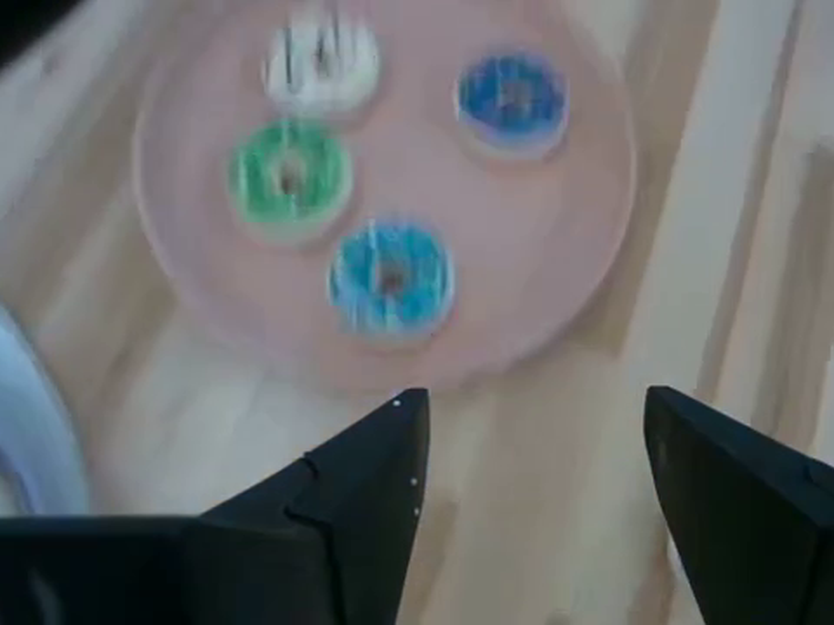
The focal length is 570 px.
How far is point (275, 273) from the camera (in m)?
0.223
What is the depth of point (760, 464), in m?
0.073
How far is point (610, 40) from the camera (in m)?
0.276
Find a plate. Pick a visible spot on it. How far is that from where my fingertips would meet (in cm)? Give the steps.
Where the fingertips would meet: at (542, 416), depth ≈ 11.0 cm
Plate: at (582, 261), depth ≈ 22.4 cm
Forward = object depth − fingertip depth = 22.4 − 11.0 = 11.4 cm
Right of the fingertips ≈ 2.7 cm
Down from the fingertips ≈ -4.2 cm
Straight-line distance = √(forward² + right² + down²) = √(11.4² + 2.7² + (-4.2)²) = 12.4 cm
